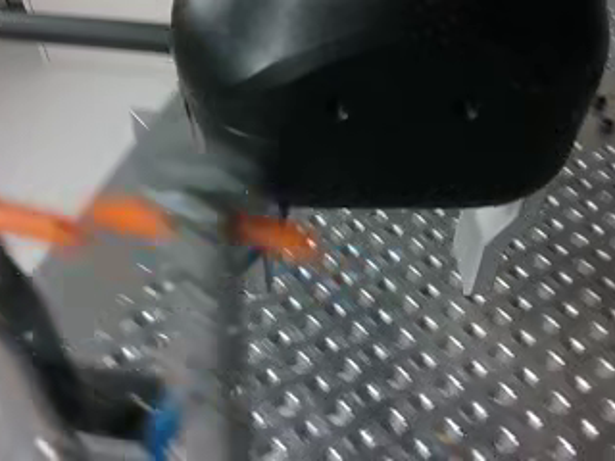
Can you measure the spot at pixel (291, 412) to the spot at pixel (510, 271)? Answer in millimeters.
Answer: About 126 millimeters.
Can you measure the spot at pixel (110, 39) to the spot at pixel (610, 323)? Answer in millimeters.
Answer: About 492 millimeters.
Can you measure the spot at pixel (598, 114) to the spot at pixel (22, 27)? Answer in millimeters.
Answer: About 511 millimeters.
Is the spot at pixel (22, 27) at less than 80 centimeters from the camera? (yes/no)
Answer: Yes.
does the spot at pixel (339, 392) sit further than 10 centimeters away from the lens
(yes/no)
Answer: Yes.
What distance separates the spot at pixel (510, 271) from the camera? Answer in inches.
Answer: About 10.8 inches.
